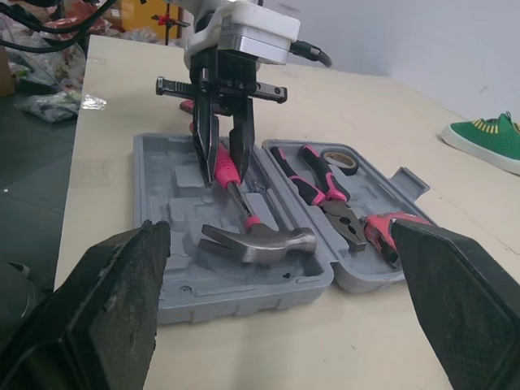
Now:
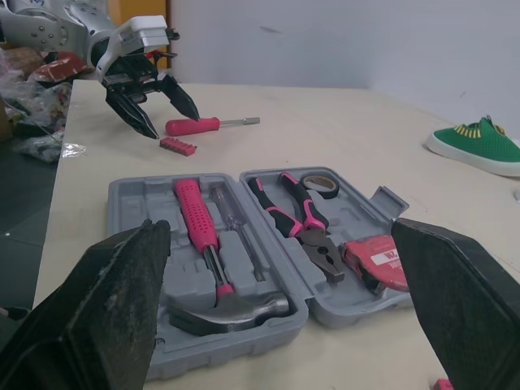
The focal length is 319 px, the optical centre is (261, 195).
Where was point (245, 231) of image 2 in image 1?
[269, 195]
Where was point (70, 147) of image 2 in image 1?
[90, 99]
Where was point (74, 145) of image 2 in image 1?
[94, 98]
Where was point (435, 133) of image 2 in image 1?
[452, 125]
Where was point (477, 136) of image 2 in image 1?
[494, 132]
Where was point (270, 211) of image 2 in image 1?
[293, 179]
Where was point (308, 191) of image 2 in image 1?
[329, 165]
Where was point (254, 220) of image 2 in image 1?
[278, 185]
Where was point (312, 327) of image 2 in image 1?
[333, 291]
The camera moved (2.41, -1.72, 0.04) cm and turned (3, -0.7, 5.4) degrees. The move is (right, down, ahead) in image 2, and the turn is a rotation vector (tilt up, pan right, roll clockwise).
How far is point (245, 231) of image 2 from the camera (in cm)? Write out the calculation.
Same point in image 1: (269, 195)
Lens distortion: small
Corrected for the turn = (269, 195) rotated by (-3, 0.7, -5.4) degrees = (274, 211)
Disparity in x = 274 - 245 = 29 px
Pixels from centre = 274 - 261 = 13 px
Depth = (focal length × move right - pixels from centre × move ahead) / disparity = (319 × 2.41 - 13 × 0.04) / 29 = (768.79 - 0.52) / 29 = 768.27 / 29 = 26.5 cm
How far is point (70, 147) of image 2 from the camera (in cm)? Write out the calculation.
Same point in image 1: (90, 99)
Lens distortion: small
Corrected for the turn = (90, 99) rotated by (-3, 0.7, -5.4) degrees = (90, 133)
Disparity in x = 90 - 70 = 20 px
Pixels from centre = 90 - 261 = -171 px
Depth = (focal length × move right - pixels from centre × move ahead) / disparity = (319 × 2.41 - (-171) × 0.04) / 20 = (768.79 - (-6.84)) / 20 = 775.63 / 20 = 38.8 cm
